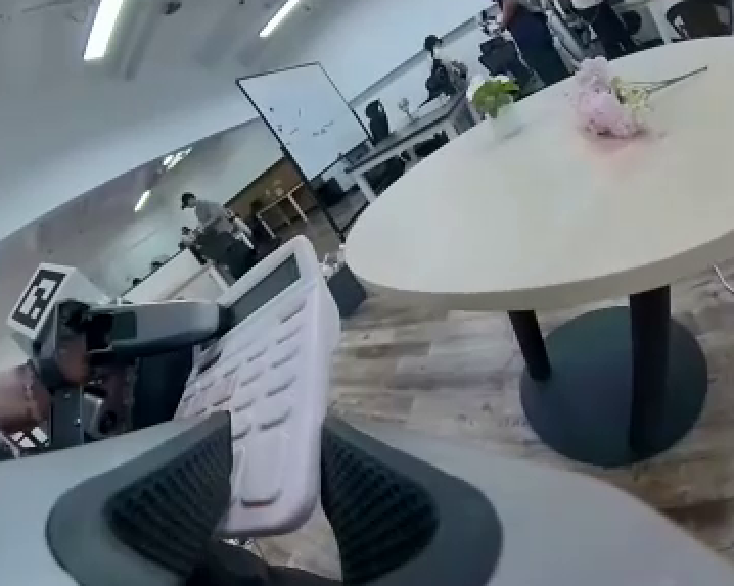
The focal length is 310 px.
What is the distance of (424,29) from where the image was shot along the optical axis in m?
4.028

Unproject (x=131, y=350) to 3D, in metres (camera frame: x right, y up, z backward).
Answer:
(-0.152, -0.042, -0.166)

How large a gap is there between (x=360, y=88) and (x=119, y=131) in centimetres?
400.9

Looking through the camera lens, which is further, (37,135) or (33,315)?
(37,135)

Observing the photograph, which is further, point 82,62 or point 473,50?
point 473,50

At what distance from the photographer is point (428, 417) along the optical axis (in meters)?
1.176

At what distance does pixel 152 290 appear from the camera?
3.026 metres

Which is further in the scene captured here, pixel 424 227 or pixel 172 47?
pixel 172 47

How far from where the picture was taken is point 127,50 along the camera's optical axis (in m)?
2.384

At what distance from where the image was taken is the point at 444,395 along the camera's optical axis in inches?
48.40

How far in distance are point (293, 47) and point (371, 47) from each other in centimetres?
150.4

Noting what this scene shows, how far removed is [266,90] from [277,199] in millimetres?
3711

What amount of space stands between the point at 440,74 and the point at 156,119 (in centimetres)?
379.3

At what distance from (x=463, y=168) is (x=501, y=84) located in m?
0.216

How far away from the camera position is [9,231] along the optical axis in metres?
1.739

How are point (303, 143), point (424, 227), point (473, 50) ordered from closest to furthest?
point (424, 227), point (303, 143), point (473, 50)

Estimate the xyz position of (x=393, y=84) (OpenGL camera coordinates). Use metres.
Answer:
(0.621, 3.456, -4.683)

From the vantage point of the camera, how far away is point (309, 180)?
2.178 meters

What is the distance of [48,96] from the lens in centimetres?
193.7

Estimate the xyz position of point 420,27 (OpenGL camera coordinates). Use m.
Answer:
(1.100, 4.073, -4.020)

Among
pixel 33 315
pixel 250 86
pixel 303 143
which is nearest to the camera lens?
pixel 33 315

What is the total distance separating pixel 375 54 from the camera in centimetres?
442.8

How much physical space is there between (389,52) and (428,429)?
17.954ft
